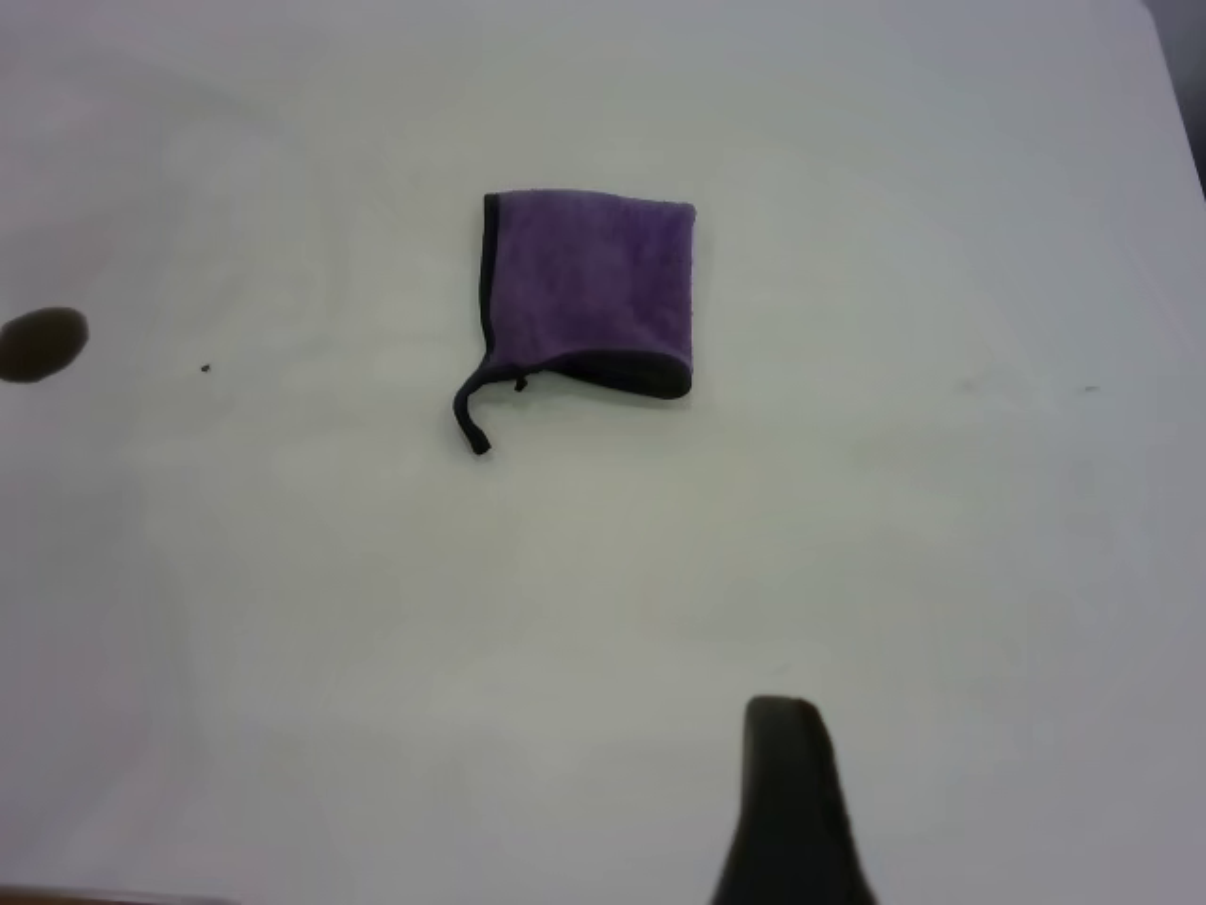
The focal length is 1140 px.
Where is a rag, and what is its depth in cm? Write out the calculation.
Pixel: (594, 291)
Endpoints: (480, 321), (691, 324)
Apparent span = √((691 - 480)² + (324 - 321)²) = 211 px
Actual span ≈ 10.6 cm
Distance from the camera = focal length × actual span / apparent span = 1140 × 10.6 / 211 = 57.3 cm
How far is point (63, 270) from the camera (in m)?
0.595
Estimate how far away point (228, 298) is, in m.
0.588
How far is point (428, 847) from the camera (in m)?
0.452
